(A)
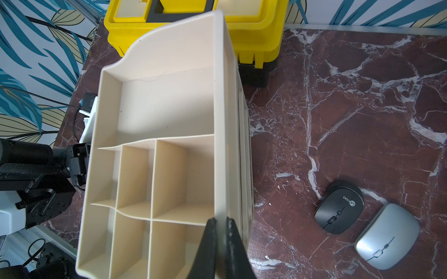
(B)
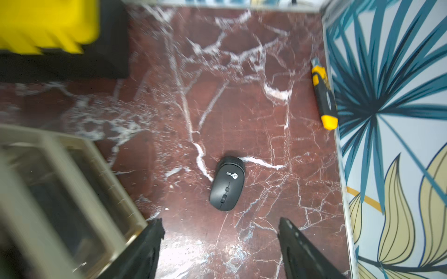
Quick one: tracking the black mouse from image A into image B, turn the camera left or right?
left

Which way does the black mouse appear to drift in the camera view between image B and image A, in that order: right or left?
right

